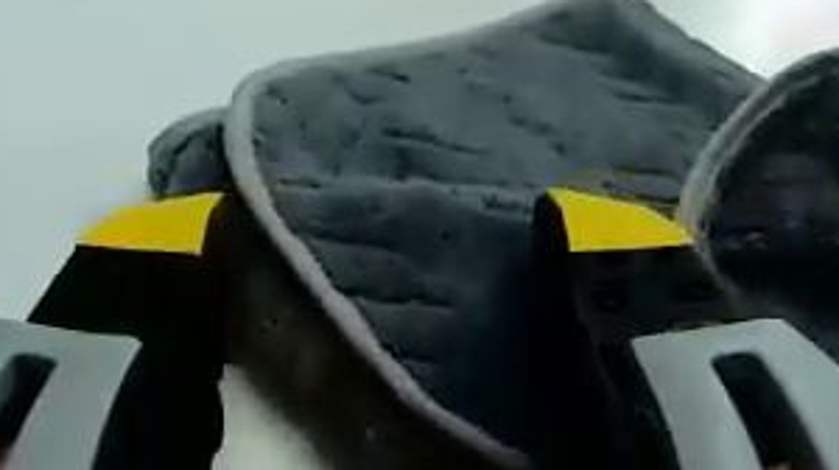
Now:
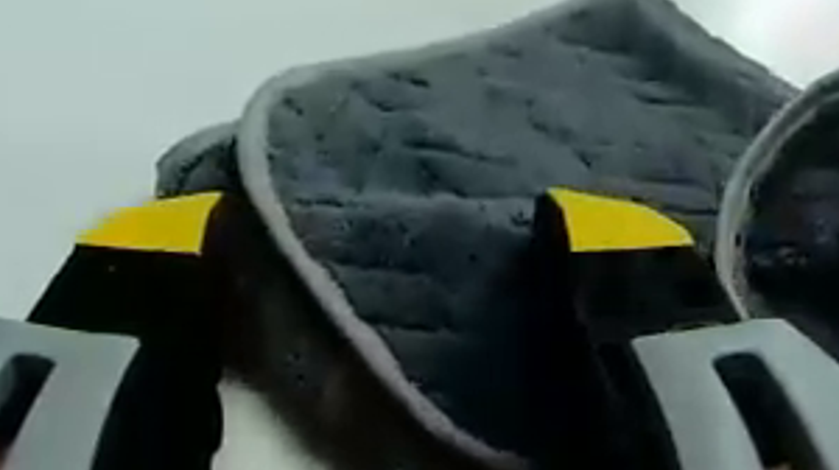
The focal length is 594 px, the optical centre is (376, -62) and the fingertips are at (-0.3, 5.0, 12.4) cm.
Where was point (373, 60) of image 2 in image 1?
[355, 56]
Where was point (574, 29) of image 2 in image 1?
[553, 29]
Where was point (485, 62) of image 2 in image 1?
[464, 61]
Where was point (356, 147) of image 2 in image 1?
[337, 136]
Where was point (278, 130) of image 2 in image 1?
[262, 117]
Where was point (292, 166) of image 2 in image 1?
[274, 150]
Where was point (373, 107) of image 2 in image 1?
[353, 100]
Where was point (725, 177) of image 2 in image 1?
[691, 163]
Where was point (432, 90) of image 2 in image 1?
[411, 85]
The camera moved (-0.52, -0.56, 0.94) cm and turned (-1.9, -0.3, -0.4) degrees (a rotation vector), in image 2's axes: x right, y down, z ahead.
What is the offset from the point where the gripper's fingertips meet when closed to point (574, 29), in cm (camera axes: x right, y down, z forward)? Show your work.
Same point in image 1: (553, 29)
Lens distortion: too large to triangulate
Estimated depth ≈ 22.7 cm
Right of the camera ≈ 7.9 cm
Down from the camera ≈ 3.6 cm
From the fingertips = (right, down, depth) - fingertips = (7.9, 3.6, 22.7) - (-0.3, 5.0, 12.4) = (8.2, -1.4, 10.3) cm
Would the fingertips close on that exact spot? no
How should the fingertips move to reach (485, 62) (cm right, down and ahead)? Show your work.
Same point in image 1: (464, 61)
Lens distortion: small
With the camera's turn undone = (464, 61) rotated by (1.9, 0.3, 0.4) degrees = (466, 41)
Shift in y = 41 - 62 = -21 px
Pixels from centre = 41 - (-62) = 103 px
Depth = (focal length * move down - pixels from centre * move ahead) / shift = (594 * (-0.56) - 103 * 0.94) / (-21) = (-332.64 - 96.82) / (-21) = -429.46 / (-21) = 20.5 cm
Right of the camera ≈ 3.9 cm
Down from the camera ≈ 4.4 cm
From the fingertips = (right, down, depth) - fingertips = (3.9, 4.4, 20.5) - (-0.3, 5.0, 12.4) = (4.2, -0.6, 8.1) cm
Would the fingertips close on that exact spot? no
